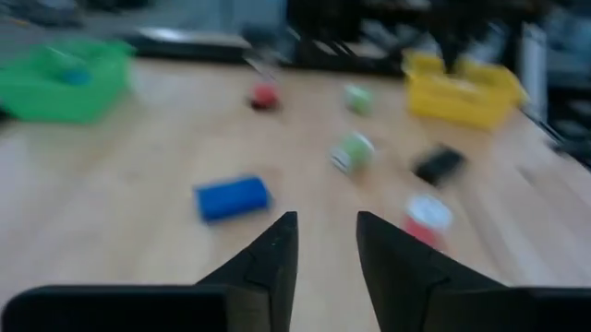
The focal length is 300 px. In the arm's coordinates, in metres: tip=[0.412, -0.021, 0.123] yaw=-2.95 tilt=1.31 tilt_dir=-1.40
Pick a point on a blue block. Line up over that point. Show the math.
Blue block: pixel (231, 195)
Spot straight below the gripper: below the picture
Offset right in the picture ≈ -0.063 m
Offset up in the picture ≈ 0.126 m
Picture right, in the arm's axes = (cos(yaw), sin(yaw)) = (cos(-2.95), sin(-2.95)) = (-0.982, -0.190)
Picture up, in the arm's axes = (-sin(yaw), cos(yaw)) = (0.190, -0.982)
Move = offset right × picture right + offset up × picture up = -0.063 × (-0.982, -0.190) + 0.126 × (0.190, -0.982) = (0.086, -0.112) m
Goal = tip + move = (0.412, -0.021) + (0.086, -0.112) = (0.498, -0.133) m
Length of the move = √(0.086² + (-0.112)²) = 0.141 m
Lined up already (within 0.02 m)? 0.141 ≥ 0.02, so no
